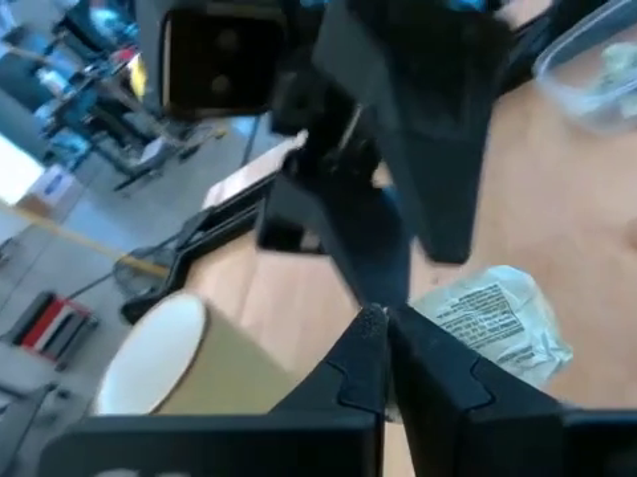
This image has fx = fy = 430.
The surface at (x=205, y=180) has a depth from the camera of 3420 mm.
The distance of the surface at (x=32, y=105) from the surface at (x=500, y=329) is about 4881 mm.
Taking depth into account, the surface at (x=234, y=130) and the surface at (x=462, y=195) are 3856 mm apart.
The z-distance from the camera to the surface at (x=462, y=195) is 111 mm.
The camera's distance to the surface at (x=209, y=33) comes out to 152 mm.
Depth-wise, of the surface at (x=32, y=105) and the surface at (x=500, y=329), the nearer is the surface at (x=500, y=329).
